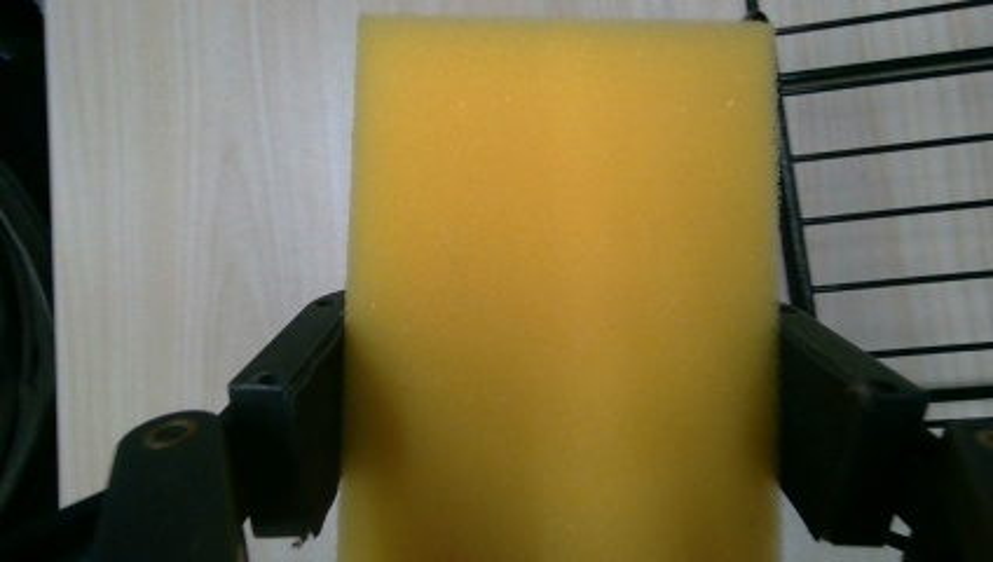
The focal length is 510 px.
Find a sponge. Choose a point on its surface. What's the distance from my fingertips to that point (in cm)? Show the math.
Where the fingertips would meet: at (535, 310), depth ≈ 11.2 cm
Sponge: at (563, 256), depth ≈ 6.9 cm
Ahead = object depth − fingertip depth = 6.9 − 11.2 = -4.3 cm
Right of the fingertips ≈ 0.0 cm
Down from the fingertips ≈ -1.0 cm
Total distance = √(ahead² + right² + down²) = √((-4.3)² + 0.0² + (-1.0)²) = 4.4 cm
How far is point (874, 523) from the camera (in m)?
0.062
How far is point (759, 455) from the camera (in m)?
0.070
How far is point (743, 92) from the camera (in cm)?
7.0
